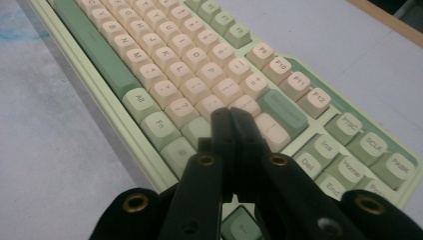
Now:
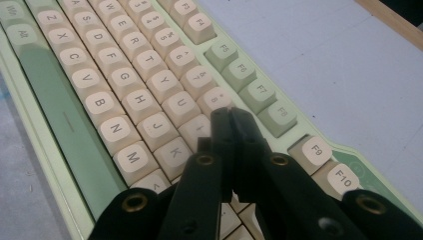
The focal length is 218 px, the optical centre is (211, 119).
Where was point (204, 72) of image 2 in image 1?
[184, 9]
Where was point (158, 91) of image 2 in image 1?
[152, 21]
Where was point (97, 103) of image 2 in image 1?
[110, 26]
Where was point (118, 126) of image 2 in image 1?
[126, 39]
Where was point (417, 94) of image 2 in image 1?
[359, 38]
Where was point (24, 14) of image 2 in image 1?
out of view
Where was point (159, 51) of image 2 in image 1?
out of view
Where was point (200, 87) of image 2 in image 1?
[181, 17]
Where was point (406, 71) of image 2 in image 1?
[351, 23]
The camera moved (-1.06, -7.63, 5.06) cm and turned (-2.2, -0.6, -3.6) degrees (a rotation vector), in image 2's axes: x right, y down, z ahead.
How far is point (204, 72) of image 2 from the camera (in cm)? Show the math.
In image 1: (184, 9)
Lens distortion: small
With the camera's turn undone = (184, 9) rotated by (2.2, 0.6, 3.6) degrees = (193, -3)
Parallax in y = -3 - 72 = -75 px
Pixels from centre = -3 - 119 = -122 px
Depth = (focal length × move down - pixels from centre × move ahead) / parallax = (218 × (-7.63) - (-122) × 5.06) / (-75) = (-1663.34 - (-617.32)) / (-75) = -1046.02 / (-75) = 13.9 cm
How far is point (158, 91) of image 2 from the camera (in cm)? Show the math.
In image 1: (152, 21)
Lens distortion: small
With the camera's turn undone = (152, 21) rotated by (2.2, 0.6, 3.6) degrees = (160, 8)
Parallax in y = 8 - 91 = -83 px
Pixels from centre = 8 - 119 = -111 px
Depth = (focal length × move down - pixels from centre × move ahead) / parallax = (218 × (-7.63) - (-111) × 5.06) / (-83) = (-1663.34 - (-561.66)) / (-83) = -1101.68 / (-83) = 13.3 cm
